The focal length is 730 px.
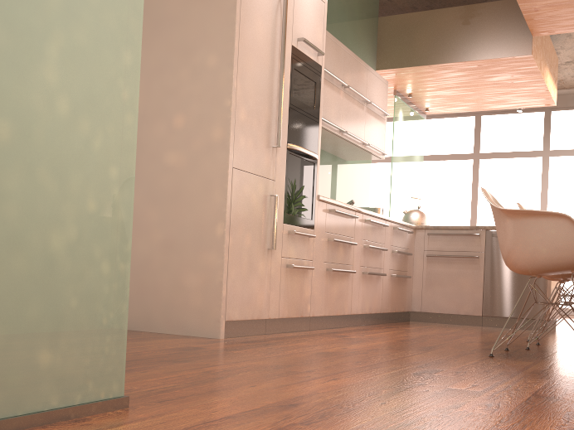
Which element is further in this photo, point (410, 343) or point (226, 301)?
point (410, 343)

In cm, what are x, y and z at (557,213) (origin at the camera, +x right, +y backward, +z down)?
(124, -348, 0)

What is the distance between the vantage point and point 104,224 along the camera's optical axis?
1.62 metres

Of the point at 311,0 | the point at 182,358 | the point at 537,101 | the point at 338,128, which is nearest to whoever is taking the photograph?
the point at 182,358

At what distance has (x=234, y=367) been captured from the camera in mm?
2577

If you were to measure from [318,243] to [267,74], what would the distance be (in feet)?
4.03

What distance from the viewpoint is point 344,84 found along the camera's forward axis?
19.9 feet

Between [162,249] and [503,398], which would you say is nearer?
[503,398]

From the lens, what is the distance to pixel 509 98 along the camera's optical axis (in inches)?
355

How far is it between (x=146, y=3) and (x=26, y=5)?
286 cm

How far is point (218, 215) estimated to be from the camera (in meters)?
3.82

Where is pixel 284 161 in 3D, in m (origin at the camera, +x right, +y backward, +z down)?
(-0.01, -4.43, -0.32)

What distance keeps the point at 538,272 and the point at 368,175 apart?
430 cm

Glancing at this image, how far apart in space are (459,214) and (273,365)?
9.68 metres

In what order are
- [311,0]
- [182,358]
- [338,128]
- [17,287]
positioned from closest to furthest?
[17,287] → [182,358] → [311,0] → [338,128]

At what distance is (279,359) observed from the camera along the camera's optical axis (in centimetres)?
291

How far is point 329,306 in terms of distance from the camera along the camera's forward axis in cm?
509

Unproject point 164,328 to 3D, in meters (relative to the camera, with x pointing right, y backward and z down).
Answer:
(-0.66, -3.90, 0.61)

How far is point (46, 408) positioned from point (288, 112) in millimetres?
3225

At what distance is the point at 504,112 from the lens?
1182 centimetres

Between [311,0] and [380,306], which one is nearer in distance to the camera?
[311,0]

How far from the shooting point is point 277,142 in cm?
427

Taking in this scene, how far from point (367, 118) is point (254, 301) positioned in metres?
3.06
